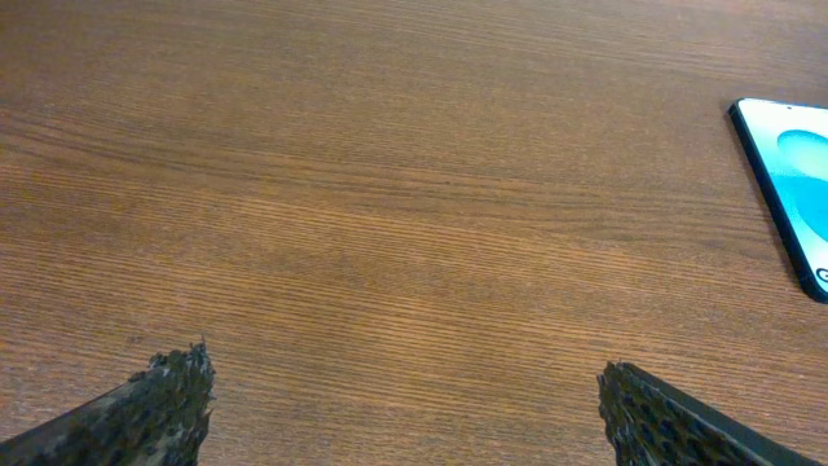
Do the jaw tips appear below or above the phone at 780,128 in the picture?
below
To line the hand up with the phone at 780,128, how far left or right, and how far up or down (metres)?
0.249 m right; 0.012 m up
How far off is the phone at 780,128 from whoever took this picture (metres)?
approximately 0.282 m
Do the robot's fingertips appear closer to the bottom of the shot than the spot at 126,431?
no
